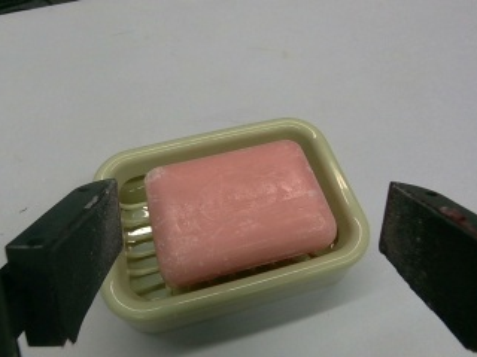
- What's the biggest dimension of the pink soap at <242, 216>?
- Roughly 7.4 centimetres.
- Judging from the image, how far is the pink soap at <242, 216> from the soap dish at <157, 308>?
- Roughly 5.1 centimetres.
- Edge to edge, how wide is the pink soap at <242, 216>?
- Roughly 5.1 centimetres.
